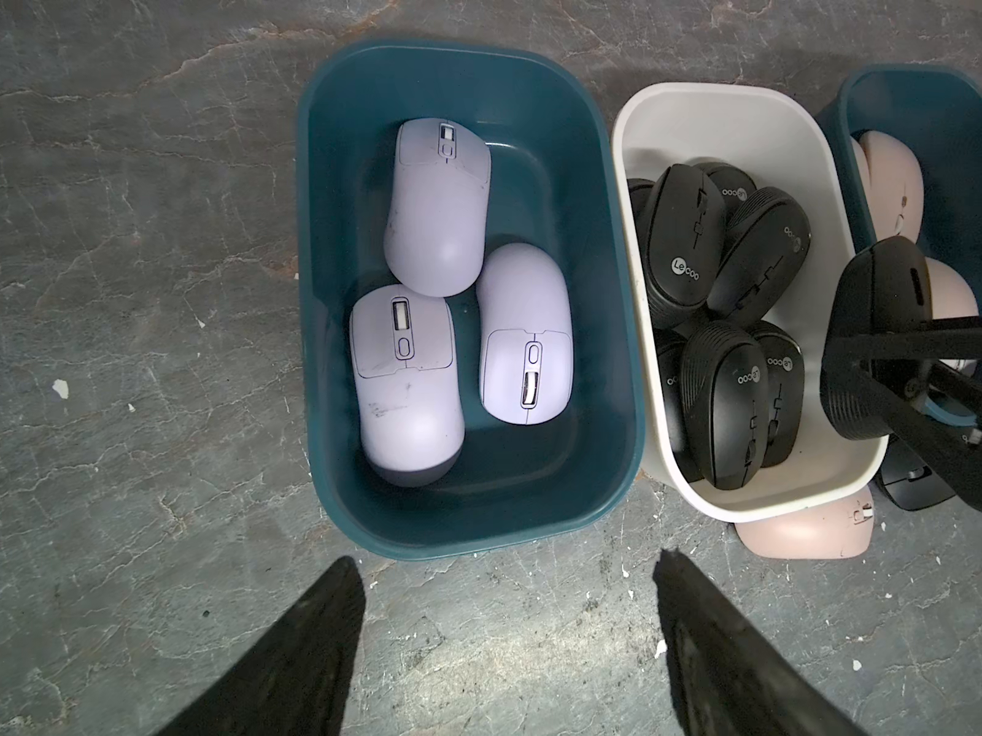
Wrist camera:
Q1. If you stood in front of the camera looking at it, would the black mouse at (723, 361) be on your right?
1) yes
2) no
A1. 2

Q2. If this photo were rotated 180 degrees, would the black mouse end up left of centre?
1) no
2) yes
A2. 2

